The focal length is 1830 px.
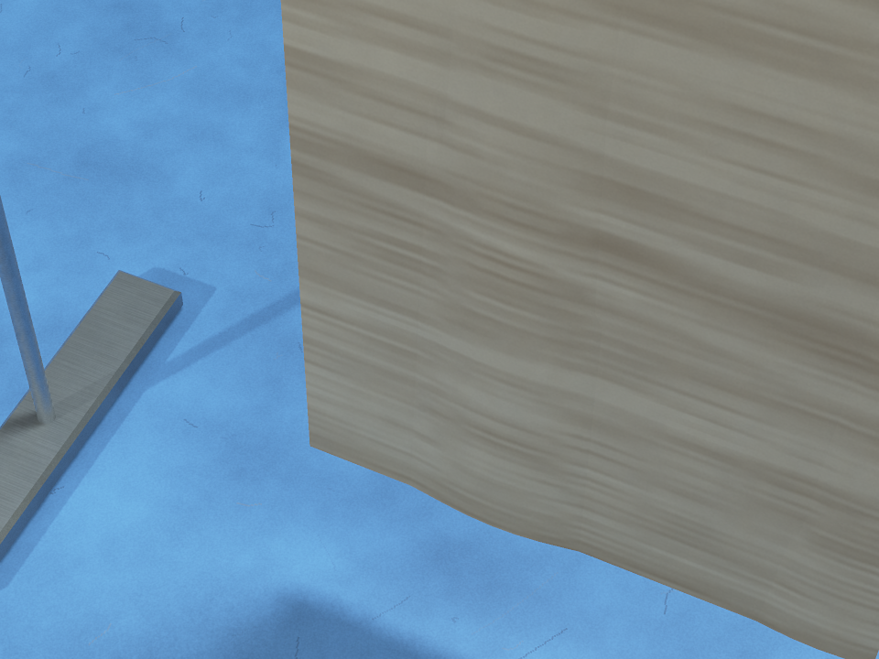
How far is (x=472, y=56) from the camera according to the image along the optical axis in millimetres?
464

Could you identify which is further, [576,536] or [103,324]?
[103,324]

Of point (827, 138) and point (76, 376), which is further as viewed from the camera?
point (76, 376)

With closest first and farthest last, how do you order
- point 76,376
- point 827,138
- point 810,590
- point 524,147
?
1. point 827,138
2. point 524,147
3. point 810,590
4. point 76,376

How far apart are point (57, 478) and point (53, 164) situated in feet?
0.579

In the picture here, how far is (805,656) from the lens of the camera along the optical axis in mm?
664

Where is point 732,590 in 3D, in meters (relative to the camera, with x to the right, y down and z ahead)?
(0.093, 0.083, 0.579)

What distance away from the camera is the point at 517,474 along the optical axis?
0.581m

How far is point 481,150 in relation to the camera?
19.12 inches

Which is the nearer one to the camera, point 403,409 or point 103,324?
point 403,409

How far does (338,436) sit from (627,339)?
137mm

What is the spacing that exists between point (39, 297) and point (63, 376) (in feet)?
0.186

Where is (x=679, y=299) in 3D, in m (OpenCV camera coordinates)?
(0.065, -0.008, 0.494)

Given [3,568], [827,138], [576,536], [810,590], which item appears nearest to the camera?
[827,138]

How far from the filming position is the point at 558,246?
49.9 centimetres

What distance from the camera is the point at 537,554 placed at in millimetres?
691

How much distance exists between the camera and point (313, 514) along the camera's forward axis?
27.62 inches

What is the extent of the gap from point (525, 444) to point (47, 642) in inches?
8.28

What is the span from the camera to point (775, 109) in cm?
43.4

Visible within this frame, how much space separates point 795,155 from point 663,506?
0.157 meters

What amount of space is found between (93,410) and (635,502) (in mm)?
249

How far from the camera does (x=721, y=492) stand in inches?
21.50

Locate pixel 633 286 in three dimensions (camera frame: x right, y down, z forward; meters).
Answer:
(0.053, -0.012, 0.499)
